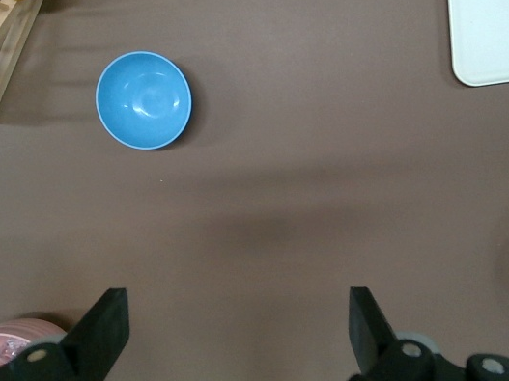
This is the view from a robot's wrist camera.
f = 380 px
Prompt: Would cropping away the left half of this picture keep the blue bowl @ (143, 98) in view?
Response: No.

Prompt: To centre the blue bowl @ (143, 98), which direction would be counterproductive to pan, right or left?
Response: Right.

